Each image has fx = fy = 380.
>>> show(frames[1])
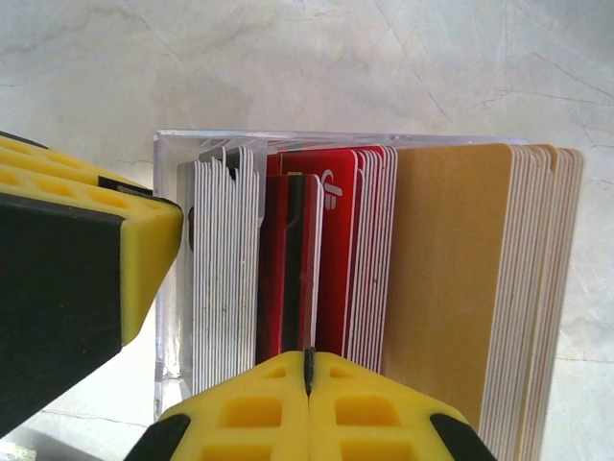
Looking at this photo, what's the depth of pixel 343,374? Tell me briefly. 78 millimeters from the camera.
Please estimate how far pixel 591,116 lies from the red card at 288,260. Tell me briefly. Close to 137 millimeters.
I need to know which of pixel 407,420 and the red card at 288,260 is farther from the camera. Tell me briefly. The more distant is the red card at 288,260.
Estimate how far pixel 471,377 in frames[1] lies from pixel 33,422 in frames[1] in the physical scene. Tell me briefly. ~198 millimeters
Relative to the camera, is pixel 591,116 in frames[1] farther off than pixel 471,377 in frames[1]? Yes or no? Yes
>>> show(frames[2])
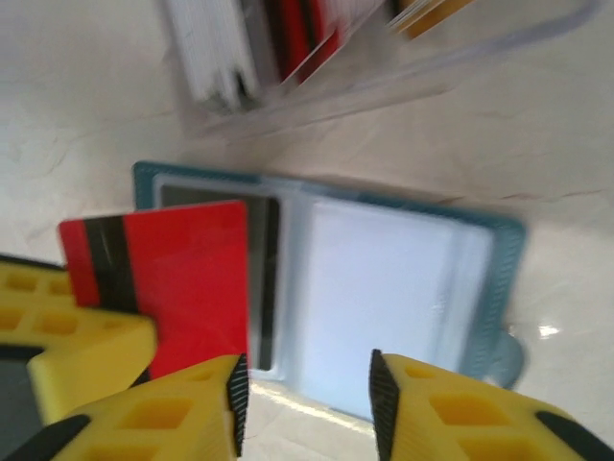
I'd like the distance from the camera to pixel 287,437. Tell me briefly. It's 202 millimeters away.
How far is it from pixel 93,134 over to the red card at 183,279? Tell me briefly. About 113 millimeters.
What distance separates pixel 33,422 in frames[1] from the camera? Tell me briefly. About 177 millimeters from the camera.
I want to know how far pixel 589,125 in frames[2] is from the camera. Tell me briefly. That's 114 millimeters.
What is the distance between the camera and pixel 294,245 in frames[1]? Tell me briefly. Estimated at 99 millimeters.
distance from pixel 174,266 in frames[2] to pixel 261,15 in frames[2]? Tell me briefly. Close to 77 millimeters.
